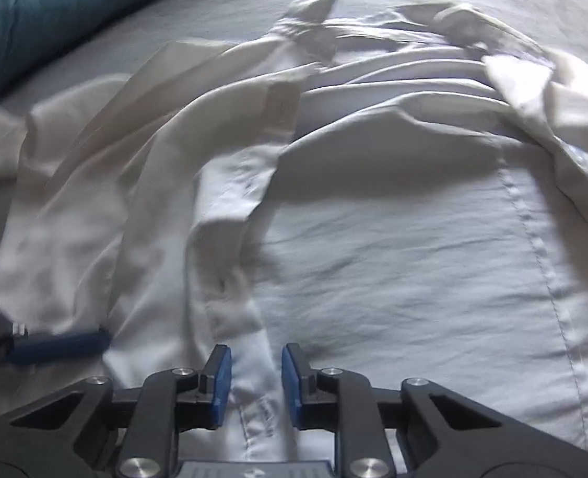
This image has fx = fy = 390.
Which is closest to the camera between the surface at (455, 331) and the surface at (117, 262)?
That would be the surface at (455, 331).
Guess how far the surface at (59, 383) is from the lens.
162 mm, roughly.
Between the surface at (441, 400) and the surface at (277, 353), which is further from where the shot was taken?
Farther: the surface at (277, 353)
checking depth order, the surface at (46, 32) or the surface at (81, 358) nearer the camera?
Closer: the surface at (81, 358)
